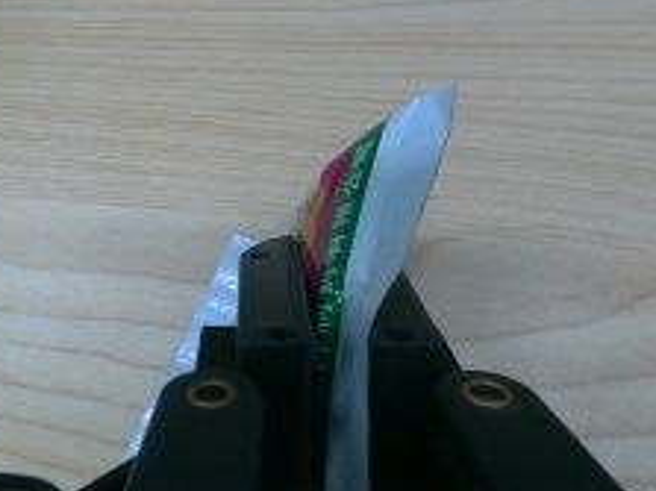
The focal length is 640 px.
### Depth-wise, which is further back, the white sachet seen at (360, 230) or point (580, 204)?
Point (580, 204).

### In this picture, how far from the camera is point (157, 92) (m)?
Roughly 0.173 m.

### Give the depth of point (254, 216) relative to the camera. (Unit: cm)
Roughly 15.4 cm.

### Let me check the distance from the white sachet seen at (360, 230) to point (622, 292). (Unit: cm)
Roughly 8.5 cm.

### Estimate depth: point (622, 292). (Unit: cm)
Roughly 14.7 cm.

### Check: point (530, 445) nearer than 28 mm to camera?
No.

